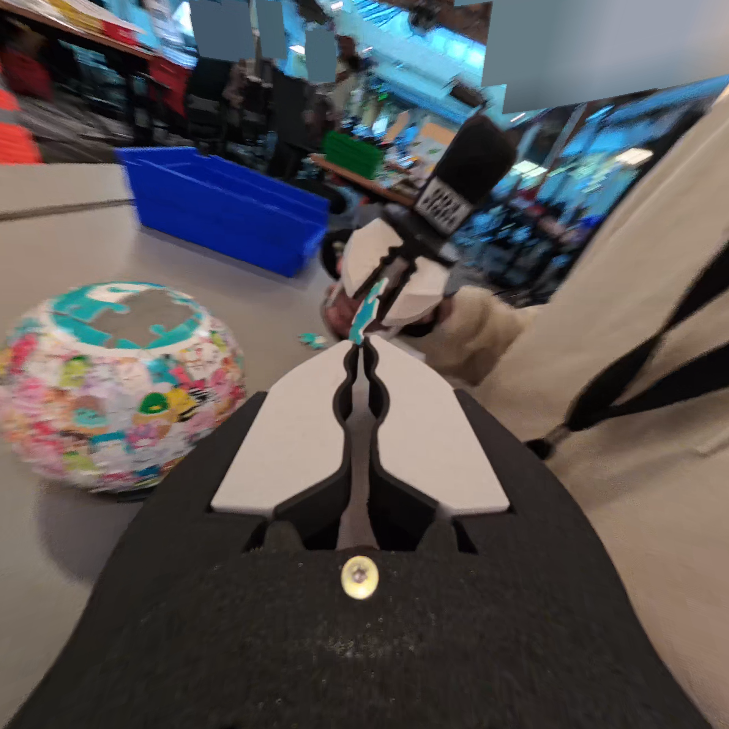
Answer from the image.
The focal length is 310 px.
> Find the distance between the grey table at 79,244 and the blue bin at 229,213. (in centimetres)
About 19.9 cm.
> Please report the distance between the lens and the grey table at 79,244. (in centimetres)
About 41.2 cm.
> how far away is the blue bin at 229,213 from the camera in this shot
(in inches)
About 18.7 in.
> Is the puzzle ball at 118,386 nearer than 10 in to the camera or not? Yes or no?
Yes.
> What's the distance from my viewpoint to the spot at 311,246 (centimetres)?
About 54.9 cm.
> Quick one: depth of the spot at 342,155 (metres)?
About 1.562 m.
